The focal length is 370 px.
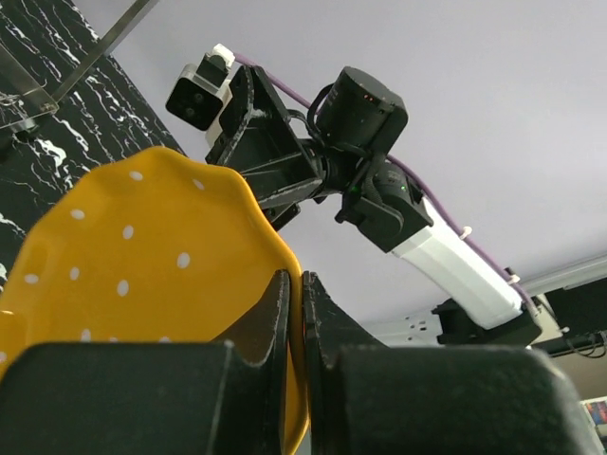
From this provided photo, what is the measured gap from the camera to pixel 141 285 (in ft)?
0.624

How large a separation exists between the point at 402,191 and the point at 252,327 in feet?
0.978

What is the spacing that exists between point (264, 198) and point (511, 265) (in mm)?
724

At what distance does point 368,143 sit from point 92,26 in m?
0.649

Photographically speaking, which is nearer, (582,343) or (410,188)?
(410,188)

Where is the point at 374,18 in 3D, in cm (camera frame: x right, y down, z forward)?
(11.6, -35.5, 61.1)

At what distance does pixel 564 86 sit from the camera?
23.65 inches

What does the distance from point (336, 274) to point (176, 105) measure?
2.046 feet

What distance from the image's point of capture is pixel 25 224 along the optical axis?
43.1 centimetres

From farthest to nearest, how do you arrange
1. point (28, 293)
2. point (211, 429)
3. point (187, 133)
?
point (187, 133)
point (28, 293)
point (211, 429)

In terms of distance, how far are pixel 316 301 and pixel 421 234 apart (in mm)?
294

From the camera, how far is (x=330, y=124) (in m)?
0.318

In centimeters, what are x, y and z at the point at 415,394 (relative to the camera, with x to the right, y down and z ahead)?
(0.9, 1.4, 3.1)

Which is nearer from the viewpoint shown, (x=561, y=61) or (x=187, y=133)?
(x=561, y=61)

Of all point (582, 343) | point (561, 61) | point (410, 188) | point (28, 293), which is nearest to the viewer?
point (28, 293)

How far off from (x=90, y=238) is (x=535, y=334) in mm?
451

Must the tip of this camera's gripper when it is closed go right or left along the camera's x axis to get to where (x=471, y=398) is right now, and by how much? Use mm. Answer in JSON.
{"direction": "right", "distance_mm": 16}

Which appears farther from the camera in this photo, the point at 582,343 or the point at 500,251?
the point at 582,343

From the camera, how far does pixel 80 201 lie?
0.199 m

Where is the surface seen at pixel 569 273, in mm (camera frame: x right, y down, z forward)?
(530, 85, 732)

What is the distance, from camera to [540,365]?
0.108 ft

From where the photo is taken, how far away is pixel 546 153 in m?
0.654

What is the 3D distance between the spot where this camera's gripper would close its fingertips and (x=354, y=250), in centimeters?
69.1

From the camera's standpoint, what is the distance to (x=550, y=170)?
668 millimetres

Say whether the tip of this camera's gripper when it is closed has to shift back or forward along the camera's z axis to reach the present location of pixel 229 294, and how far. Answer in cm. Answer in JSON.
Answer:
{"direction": "forward", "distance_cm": 2.0}

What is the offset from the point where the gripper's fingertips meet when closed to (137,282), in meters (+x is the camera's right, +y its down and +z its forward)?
(-0.085, 0.008, 0.042)

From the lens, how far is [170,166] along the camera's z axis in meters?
0.182
